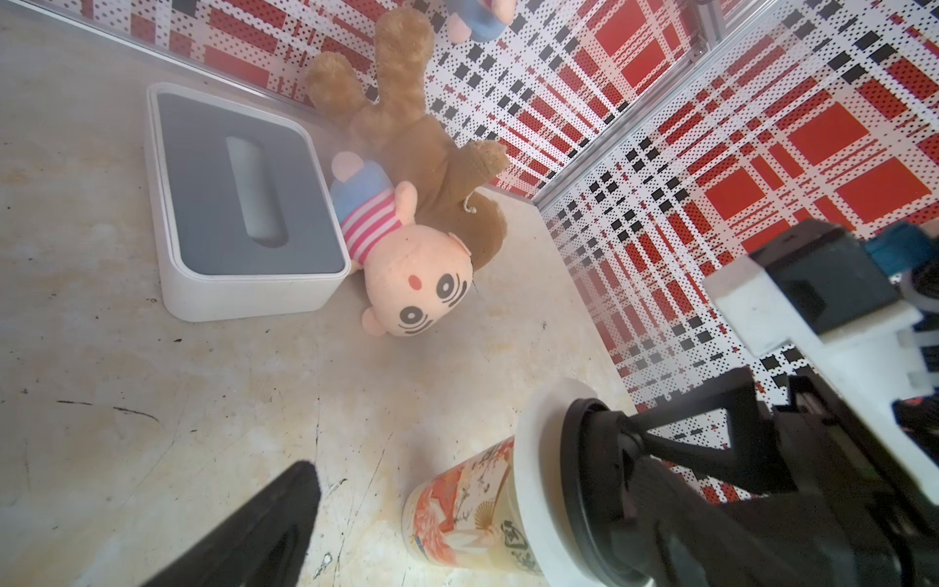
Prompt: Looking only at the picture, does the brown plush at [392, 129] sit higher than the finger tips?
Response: yes

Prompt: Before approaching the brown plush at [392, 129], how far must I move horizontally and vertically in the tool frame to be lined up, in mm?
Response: left 88, up 73

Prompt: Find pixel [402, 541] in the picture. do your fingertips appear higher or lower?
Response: higher

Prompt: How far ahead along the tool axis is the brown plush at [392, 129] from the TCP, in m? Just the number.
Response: 0.327

